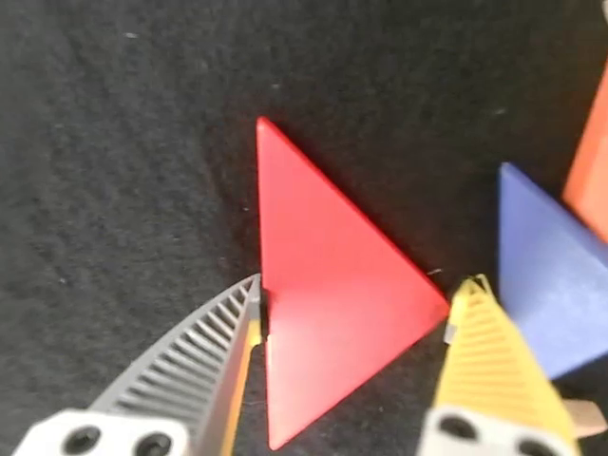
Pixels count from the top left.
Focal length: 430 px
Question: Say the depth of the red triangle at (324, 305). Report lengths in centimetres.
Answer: I'd estimate 11.6cm.

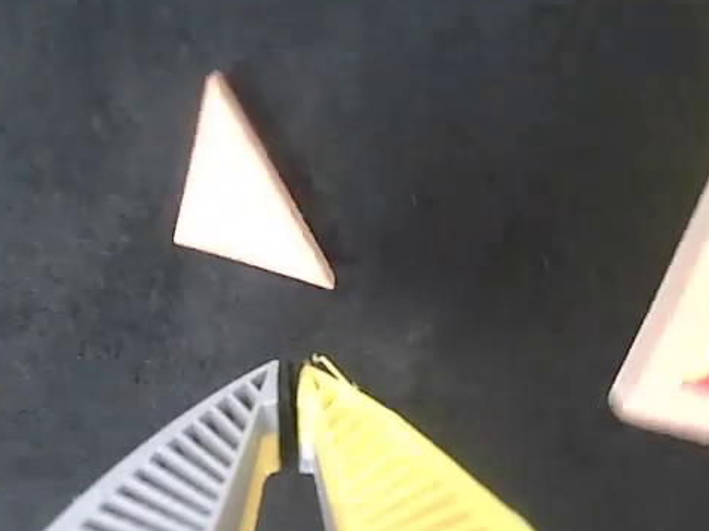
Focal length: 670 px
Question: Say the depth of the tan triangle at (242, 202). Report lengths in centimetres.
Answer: I'd estimate 14.1cm.

